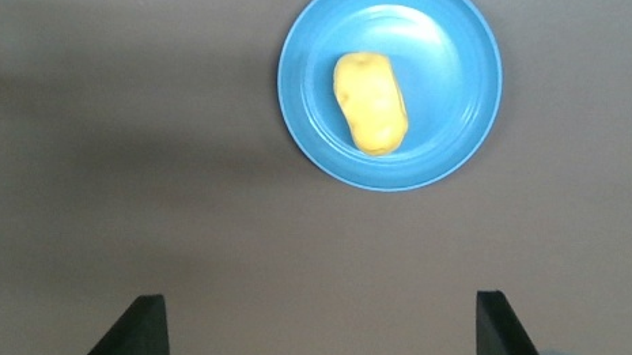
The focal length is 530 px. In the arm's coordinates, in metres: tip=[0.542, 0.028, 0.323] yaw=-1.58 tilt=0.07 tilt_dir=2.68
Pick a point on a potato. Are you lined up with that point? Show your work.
Potato: at (370, 102)
Spot straight below the gripper: (351, 120)
Gap right in the image ~ 0.016 m
Gap up in the image ~ 0.016 m
Image right, in the arm's axes = (cos(yaw), sin(yaw)) = (cos(-1.58), sin(-1.58)) = (-0.009, -1.000)
Image up, in the arm's axes = (-sin(yaw), cos(yaw)) = (1.000, -0.009)
Move = gap right * image right + gap up * image up = 0.016 * (-0.009, -1.000) + 0.016 * (1.000, -0.009) = (0.016, -0.016) m
Goal = tip + move = (0.542, 0.028) + (0.016, -0.016) = (0.558, 0.012) m
Distance to move = sqrt(0.016**2 + (-0.016)**2) = 0.023 m
Lined up (within 0.02 m)? 0.023 >= 0.02, so no
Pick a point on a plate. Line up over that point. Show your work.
Plate: at (461, 29)
Spot straight below the gripper: (351, 120)
Gap right in the image ~ 0.095 m
Gap up in the image ~ 0.074 m
Image right, in the arm's axes = (cos(yaw), sin(yaw)) = (cos(-1.58), sin(-1.58)) = (-0.009, -1.000)
Image up, in the arm's axes = (-sin(yaw), cos(yaw)) = (1.000, -0.009)
Move = gap right * image right + gap up * image up = 0.095 * (-0.009, -1.000) + 0.074 * (1.000, -0.009) = (0.073, -0.096) m
Goal = tip + move = (0.542, 0.028) + (0.073, -0.096) = (0.615, -0.068) m
Distance to move = sqrt(0.073**2 + (-0.096)**2) = 0.121 m
Lined up already (within 0.02 m)? 0.121 >= 0.02, so no
